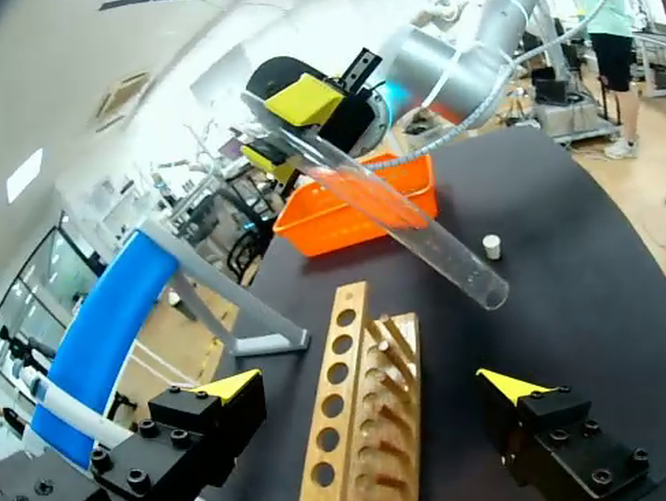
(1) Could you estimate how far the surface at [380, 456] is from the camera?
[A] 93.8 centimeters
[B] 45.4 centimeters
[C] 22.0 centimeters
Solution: C
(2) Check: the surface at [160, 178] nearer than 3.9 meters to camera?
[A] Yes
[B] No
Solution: A
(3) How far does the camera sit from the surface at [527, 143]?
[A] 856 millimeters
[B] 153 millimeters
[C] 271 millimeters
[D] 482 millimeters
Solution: D
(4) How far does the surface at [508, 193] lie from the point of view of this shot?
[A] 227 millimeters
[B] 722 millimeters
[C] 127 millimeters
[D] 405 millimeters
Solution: D
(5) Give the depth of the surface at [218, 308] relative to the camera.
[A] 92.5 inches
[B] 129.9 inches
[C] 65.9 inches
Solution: A
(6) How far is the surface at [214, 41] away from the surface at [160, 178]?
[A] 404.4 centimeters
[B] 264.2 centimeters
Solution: B
